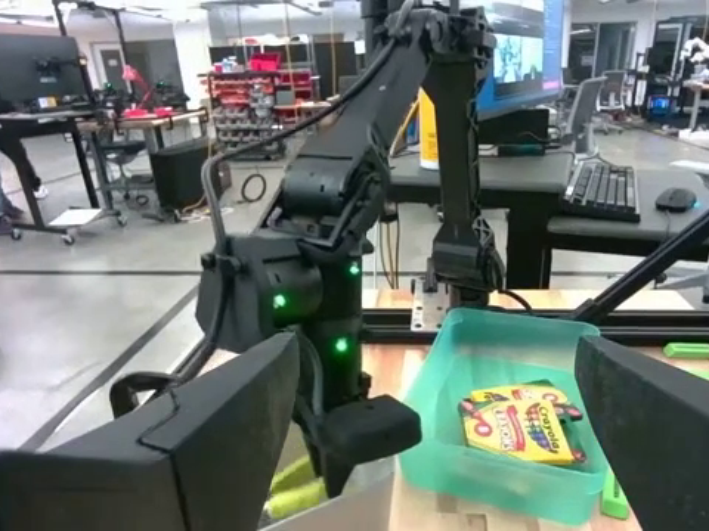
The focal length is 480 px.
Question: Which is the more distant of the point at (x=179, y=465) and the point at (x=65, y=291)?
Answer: The point at (x=65, y=291).

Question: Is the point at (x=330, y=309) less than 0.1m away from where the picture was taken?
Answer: No.

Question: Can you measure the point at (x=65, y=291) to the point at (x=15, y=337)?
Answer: ~0.51m.

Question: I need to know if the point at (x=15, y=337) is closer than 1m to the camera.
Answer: No.

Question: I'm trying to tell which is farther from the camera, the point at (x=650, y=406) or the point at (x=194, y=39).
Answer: The point at (x=194, y=39).

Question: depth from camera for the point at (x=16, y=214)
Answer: ~4.02m.

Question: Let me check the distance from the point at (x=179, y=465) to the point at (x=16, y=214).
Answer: ~4.78m.

